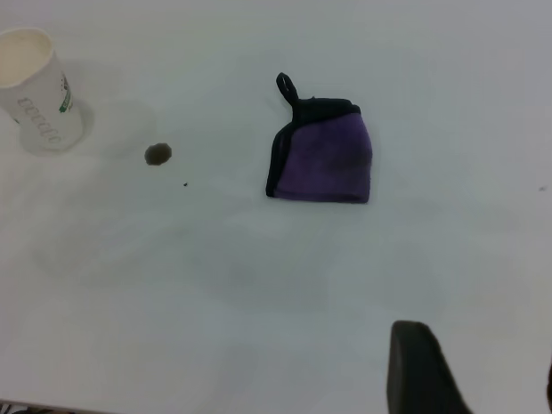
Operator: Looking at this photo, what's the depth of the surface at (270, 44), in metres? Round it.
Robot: 0.69 metres.
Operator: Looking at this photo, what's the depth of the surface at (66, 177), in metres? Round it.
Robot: 0.61 metres.
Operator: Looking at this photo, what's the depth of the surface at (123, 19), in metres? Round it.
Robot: 0.75 metres.
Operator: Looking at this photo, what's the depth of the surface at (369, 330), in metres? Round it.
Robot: 0.48 metres.
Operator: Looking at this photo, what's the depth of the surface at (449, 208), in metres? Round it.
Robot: 0.54 metres.
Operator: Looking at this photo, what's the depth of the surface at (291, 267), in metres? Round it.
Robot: 0.52 metres.
